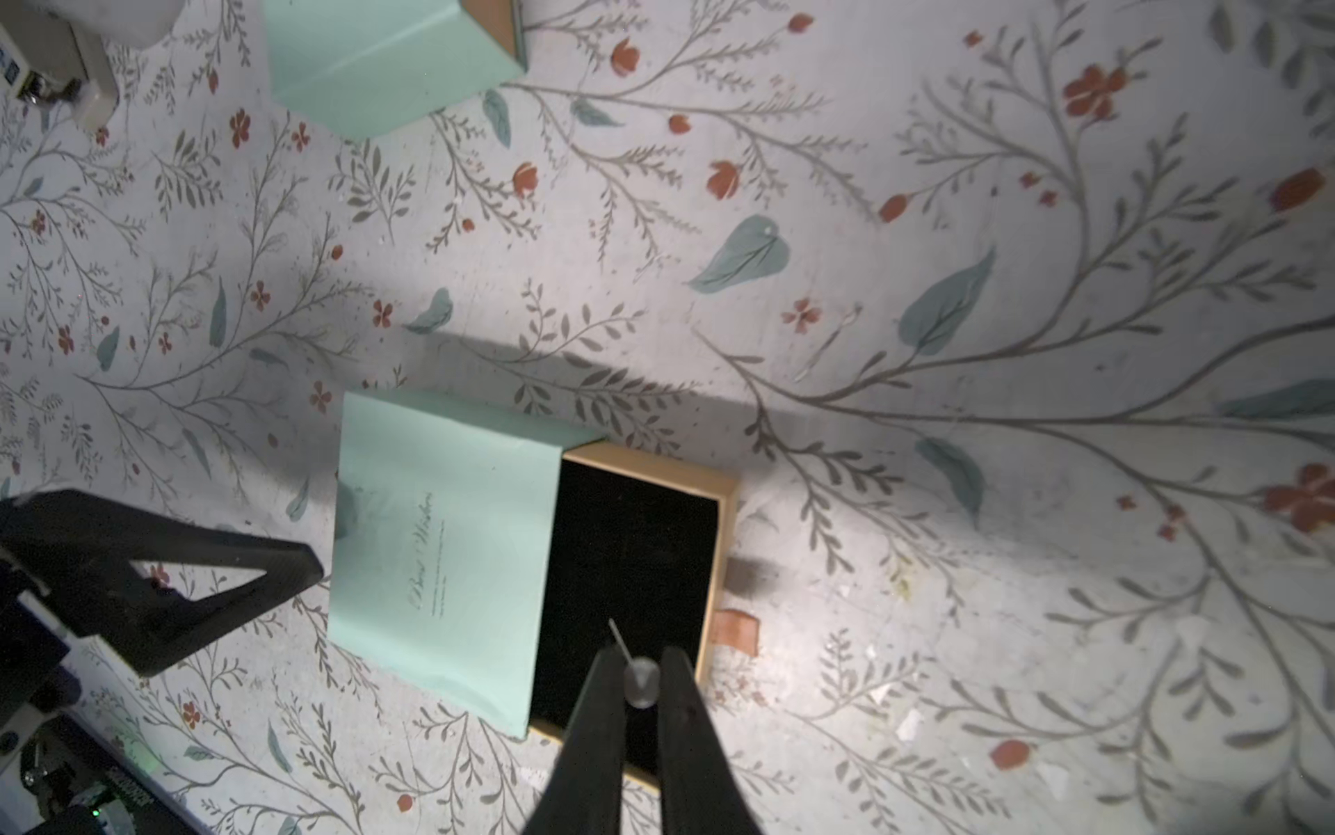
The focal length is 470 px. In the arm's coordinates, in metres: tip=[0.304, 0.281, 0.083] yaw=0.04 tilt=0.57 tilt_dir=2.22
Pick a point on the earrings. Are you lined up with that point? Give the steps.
Earrings: at (641, 678)
Where the gripper would land: (700, 599)
Error right in the picture ≈ 0.002 m
Error up in the picture ≈ 0.006 m (measured parallel to the ground, though from here the point appears below the landing spot)
Picture right, in the arm's axes = (cos(yaw), sin(yaw)) = (cos(0.04), sin(0.04)) = (0.999, 0.040)
Picture up, in the arm's axes = (-sin(yaw), cos(yaw)) = (-0.040, 0.999)
Move = error right × picture right + error up × picture up = 0.002 × (0.999, 0.040) + 0.006 × (-0.040, 0.999) = (0.002, 0.006) m
Target = tip + move = (0.304, 0.281) + (0.002, 0.006) = (0.306, 0.287) m
Distance to move = √(0.002² + 0.006²) = 0.006 m
Lined up (within 0.02 m)? 0.006 < 0.02, so yes
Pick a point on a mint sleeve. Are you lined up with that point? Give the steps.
Mint sleeve: at (441, 535)
Where the gripper would land: (700, 599)
Error right in the picture ≈ -0.087 m
Error up in the picture ≈ 0.010 m
Picture right, in the arm's axes = (cos(yaw), sin(yaw)) = (cos(0.04), sin(0.04)) = (0.999, 0.040)
Picture up, in the arm's axes = (-sin(yaw), cos(yaw)) = (-0.040, 0.999)
Move = error right × picture right + error up × picture up = -0.087 × (0.999, 0.040) + 0.010 × (-0.040, 0.999) = (-0.087, 0.007) m
Target = tip + move = (0.304, 0.281) + (-0.087, 0.007) = (0.217, 0.288) m
Distance to move = √((-0.087)² + 0.007²) = 0.087 m
Lined up (within 0.02 m)? 0.087 ≥ 0.02, so no
